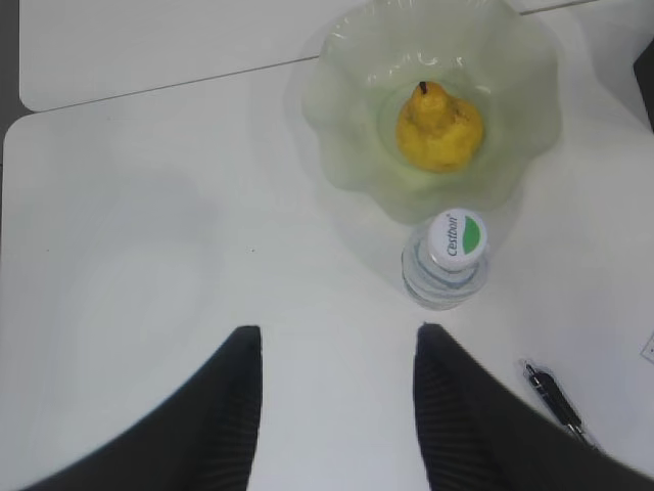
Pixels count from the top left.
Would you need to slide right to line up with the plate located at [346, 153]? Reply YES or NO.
YES
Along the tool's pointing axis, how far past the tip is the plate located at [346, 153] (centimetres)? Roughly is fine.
35
